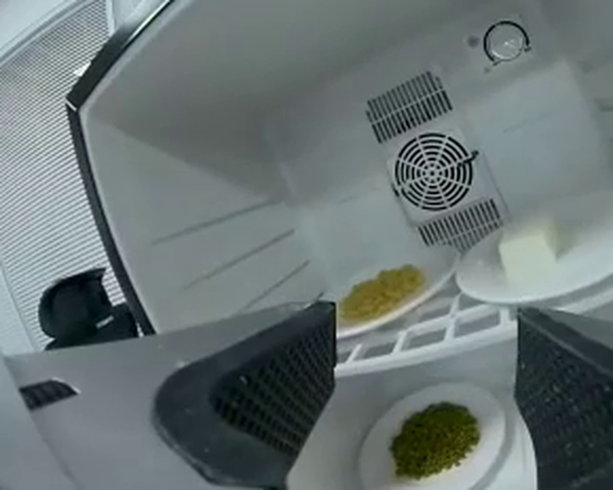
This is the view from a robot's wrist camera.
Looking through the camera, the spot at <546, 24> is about 18.6 centimeters away.
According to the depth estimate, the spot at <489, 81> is 23.9 centimeters from the camera.
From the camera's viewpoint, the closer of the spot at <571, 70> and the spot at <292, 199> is the spot at <571, 70>.
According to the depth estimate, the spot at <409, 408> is 35.6 centimeters from the camera.
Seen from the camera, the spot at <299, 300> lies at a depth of 36.0 centimeters.
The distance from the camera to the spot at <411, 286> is 25.7 centimeters.
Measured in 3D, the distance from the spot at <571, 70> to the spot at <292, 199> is 33.7 centimeters.
